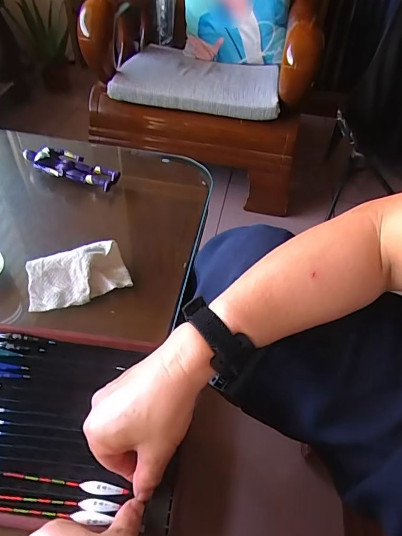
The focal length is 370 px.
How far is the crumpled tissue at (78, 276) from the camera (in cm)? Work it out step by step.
Edge pixels: (27, 292), (125, 265)
Real span ≈ 13.2 cm
Span in the image = √((125 - 27)² + (292 - 265)²) = 102 px
Distance = focal length × real span / span in the image = 370 × 13.2 / 102 = 47.9 cm
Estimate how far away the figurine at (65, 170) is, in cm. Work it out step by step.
Edge pixels: (22, 152), (118, 181)
Real span ≈ 17.2 cm
Span in the image = √((118 - 22)² + (181 - 152)²) = 100 px
Distance = focal length × real span / span in the image = 370 × 17.2 / 100 = 63.6 cm
